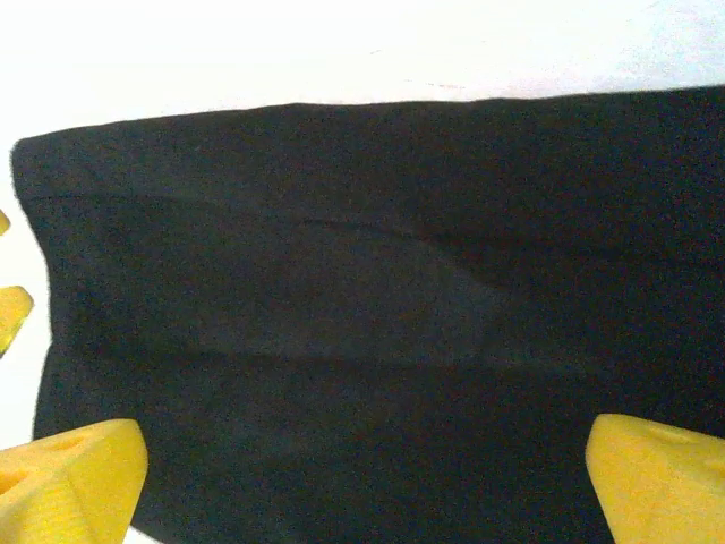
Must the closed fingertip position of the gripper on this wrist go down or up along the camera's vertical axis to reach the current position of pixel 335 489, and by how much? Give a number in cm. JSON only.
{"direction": "down", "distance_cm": 5.4}

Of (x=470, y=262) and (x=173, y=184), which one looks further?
(x=173, y=184)

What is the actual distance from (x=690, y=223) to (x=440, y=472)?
4.41 inches

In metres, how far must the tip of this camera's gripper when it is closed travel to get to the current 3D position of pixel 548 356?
0.077

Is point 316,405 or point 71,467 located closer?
point 71,467

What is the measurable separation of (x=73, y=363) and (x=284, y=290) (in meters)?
0.186

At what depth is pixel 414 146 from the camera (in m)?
0.157

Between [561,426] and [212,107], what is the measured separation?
20.2 centimetres

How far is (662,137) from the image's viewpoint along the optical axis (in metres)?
0.119

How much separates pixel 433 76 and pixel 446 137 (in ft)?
0.072

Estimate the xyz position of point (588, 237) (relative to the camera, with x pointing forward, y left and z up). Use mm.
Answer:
(132, -69, 11)

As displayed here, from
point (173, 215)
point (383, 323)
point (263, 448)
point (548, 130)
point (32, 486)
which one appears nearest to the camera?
point (32, 486)

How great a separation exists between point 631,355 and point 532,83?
8.6 cm

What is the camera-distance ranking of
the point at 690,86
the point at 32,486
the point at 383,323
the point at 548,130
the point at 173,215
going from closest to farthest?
the point at 32,486, the point at 690,86, the point at 548,130, the point at 383,323, the point at 173,215

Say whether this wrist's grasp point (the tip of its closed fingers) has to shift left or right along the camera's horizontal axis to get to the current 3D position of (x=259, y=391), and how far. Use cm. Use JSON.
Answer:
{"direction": "left", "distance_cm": 4.6}

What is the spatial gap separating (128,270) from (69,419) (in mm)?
119

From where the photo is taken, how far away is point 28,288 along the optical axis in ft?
1.088

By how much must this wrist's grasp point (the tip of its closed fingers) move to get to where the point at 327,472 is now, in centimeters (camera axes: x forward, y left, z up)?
(9.1, 1.4, -4.7)

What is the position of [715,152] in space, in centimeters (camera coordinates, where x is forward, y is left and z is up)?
(11.3, -9.2, 3.1)

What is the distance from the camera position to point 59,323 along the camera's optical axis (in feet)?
0.969

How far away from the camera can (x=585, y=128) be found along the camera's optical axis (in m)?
0.129

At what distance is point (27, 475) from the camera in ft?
0.227

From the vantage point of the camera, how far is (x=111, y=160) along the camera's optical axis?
252mm

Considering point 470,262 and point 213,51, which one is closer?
point 470,262

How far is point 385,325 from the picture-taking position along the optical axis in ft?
0.560

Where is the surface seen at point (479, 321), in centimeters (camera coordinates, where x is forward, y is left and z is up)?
(15.0, -4.1, -1.6)

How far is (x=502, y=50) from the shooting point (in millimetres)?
138
